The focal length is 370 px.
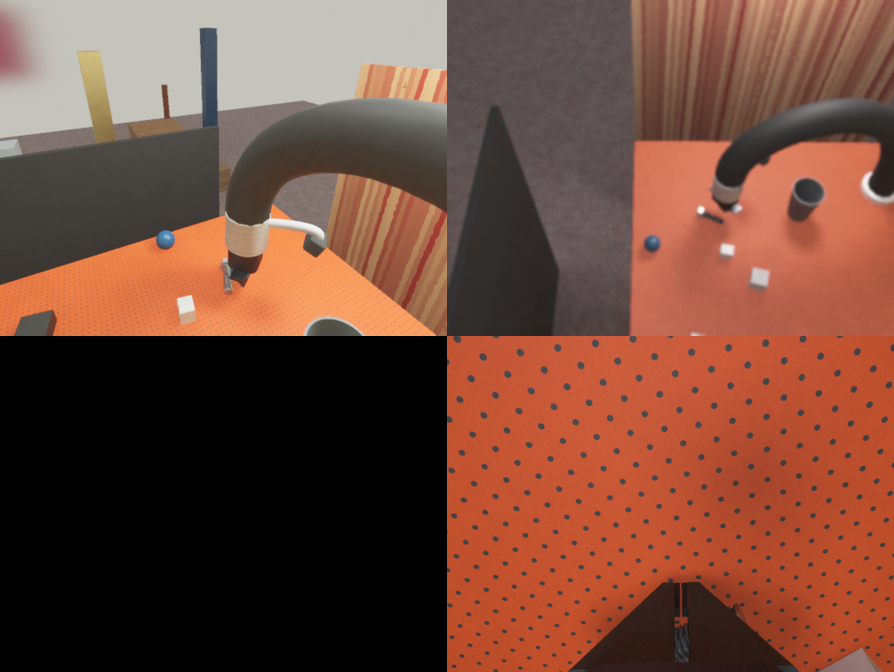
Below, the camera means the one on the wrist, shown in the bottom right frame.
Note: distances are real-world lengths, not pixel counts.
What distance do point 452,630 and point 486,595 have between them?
1.10 inches

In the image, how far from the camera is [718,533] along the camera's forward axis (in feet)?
0.492

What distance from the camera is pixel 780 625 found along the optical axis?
0.568 ft

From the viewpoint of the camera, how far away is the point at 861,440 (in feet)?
0.434

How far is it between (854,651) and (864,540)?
0.209 ft

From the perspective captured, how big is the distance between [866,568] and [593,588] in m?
0.119

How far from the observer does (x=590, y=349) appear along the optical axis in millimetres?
118

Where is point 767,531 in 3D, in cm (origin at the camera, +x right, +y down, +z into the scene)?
(4.0, 1.1, 15.0)

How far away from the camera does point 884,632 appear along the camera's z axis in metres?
0.176

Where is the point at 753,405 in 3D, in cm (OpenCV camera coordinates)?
(2.9, -3.4, 12.7)

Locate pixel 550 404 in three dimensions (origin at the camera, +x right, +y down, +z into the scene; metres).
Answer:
(-0.041, -0.034, 0.126)

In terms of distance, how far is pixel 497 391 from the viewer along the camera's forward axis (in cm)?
12.4

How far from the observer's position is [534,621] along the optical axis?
17.0 cm

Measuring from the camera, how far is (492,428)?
130 millimetres

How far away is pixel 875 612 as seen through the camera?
0.170 m

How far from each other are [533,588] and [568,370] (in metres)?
0.093
